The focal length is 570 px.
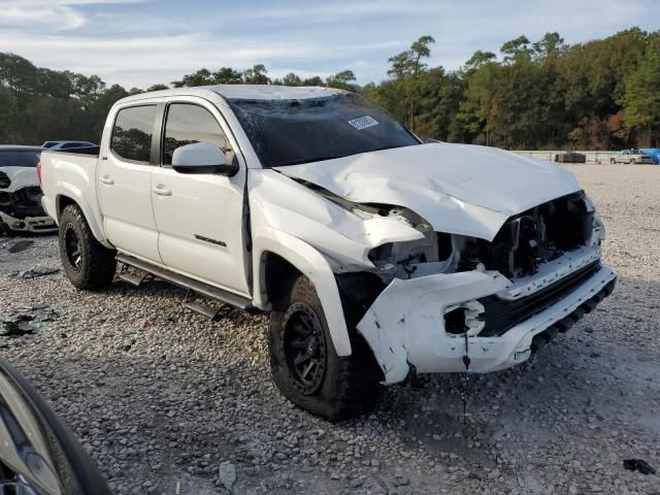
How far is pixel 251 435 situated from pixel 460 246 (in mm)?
1560

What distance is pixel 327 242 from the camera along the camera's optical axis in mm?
2967

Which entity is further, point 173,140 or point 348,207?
point 173,140

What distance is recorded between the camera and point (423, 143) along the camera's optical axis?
464 cm

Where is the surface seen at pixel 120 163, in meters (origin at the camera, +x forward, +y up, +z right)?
(5.00, 0.74, -1.84)

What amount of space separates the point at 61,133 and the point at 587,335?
74.2 metres

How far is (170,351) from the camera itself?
14.5ft

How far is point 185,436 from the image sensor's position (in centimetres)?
319

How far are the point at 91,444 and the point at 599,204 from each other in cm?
1302

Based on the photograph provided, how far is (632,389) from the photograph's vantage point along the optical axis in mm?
3631

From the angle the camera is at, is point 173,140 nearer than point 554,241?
No

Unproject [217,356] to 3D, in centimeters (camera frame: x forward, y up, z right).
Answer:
(428, -82, -85)

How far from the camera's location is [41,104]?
226ft

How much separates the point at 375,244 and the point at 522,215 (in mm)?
957

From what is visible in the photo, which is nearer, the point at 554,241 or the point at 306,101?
the point at 554,241

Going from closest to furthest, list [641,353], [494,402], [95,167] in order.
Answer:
1. [494,402]
2. [641,353]
3. [95,167]

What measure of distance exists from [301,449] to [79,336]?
8.43ft

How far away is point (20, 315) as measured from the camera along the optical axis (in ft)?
17.6

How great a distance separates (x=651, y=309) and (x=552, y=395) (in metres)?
2.13

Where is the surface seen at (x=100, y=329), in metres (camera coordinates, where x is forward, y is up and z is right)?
(4.91, -0.71, -1.98)

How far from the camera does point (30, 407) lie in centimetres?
178

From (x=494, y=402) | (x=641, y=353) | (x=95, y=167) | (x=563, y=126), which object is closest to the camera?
(x=494, y=402)

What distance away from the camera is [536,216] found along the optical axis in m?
3.42
